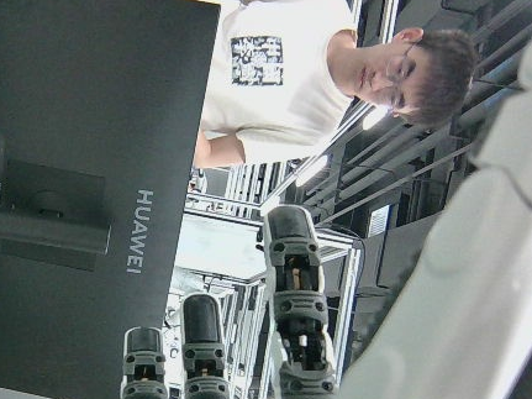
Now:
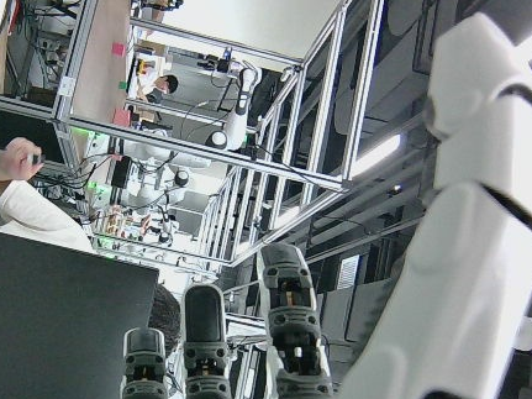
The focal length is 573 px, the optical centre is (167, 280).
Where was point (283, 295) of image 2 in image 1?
moved
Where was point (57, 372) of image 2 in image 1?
[128, 112]
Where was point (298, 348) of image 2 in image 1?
moved
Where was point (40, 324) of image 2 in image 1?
[112, 64]
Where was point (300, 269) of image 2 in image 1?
moved
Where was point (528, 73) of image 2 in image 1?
out of view
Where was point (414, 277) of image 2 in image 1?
on the gripper
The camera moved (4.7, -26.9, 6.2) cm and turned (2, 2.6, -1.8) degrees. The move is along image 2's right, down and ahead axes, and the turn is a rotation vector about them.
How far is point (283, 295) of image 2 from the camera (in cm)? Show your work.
Same point in image 1: it moved, so can't triangulate
Estimated depth ≈ 19.6 cm
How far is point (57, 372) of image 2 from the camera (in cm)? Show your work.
Same point in image 1: (128, 112)
Lens distortion: small
With the camera's turn undone = (128, 112) rotated by (-2, -2.6, 1.8) degrees = (107, 131)
Shift in y = 131 − 372 = -241 px
Pixels from centre = 131 − 280 = -149 px
Depth = (focal length × move down − pixels from centre × move ahead) / shift = (573 × (-26.9) − (-149) × 6.2) / (-241) = (-15413.7 − (-923.8)) / (-241) = -14489.9 / (-241) = 60.1 cm
